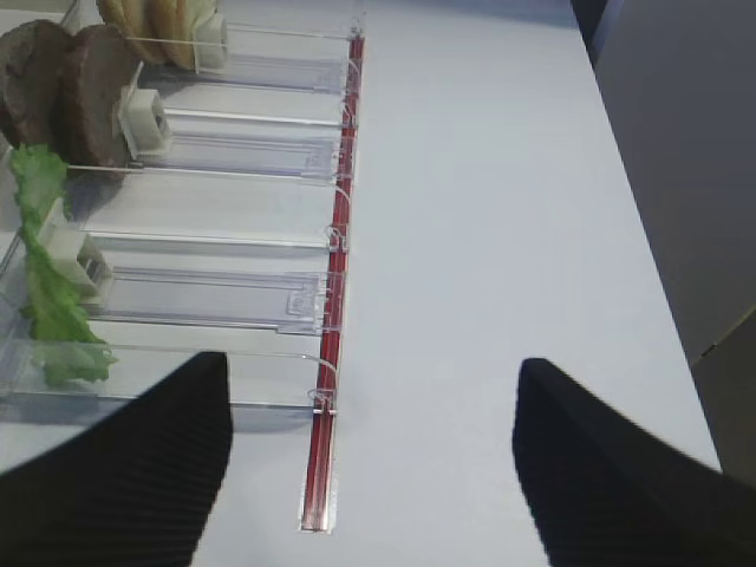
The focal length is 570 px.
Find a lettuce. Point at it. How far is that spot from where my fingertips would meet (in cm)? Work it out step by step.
Where the fingertips would meet: at (379, 383), depth ≈ 12.2 cm
Lettuce: at (56, 312), depth ≈ 27.8 cm
Forward = object depth - fingertip depth = 27.8 - 12.2 = 15.6 cm
Right of the fingertips ≈ -15.5 cm
Down from the fingertips ≈ -0.3 cm
Straight-line distance = sqrt(forward^2 + right^2 + down^2) = sqrt(15.6^2 + (-15.5)^2 + (-0.3)^2) = 22.0 cm
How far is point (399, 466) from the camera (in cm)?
29.0
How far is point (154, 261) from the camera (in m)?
0.35
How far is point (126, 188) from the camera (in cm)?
38.4
